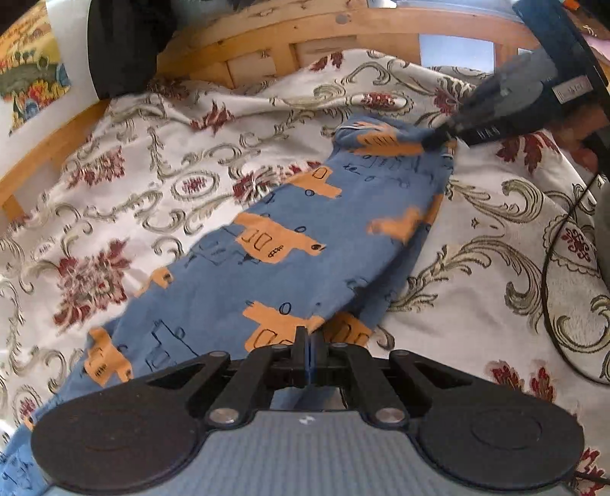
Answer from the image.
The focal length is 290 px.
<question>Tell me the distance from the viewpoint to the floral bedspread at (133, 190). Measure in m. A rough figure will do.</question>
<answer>0.41</answer>
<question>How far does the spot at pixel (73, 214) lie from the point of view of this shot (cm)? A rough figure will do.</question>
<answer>35</answer>
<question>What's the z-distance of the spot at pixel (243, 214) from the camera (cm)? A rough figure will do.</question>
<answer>28</answer>
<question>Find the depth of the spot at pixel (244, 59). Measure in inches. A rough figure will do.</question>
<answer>20</answer>
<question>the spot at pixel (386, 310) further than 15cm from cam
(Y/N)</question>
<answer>Y</answer>
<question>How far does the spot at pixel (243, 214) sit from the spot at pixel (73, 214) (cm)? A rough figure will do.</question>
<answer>34</answer>
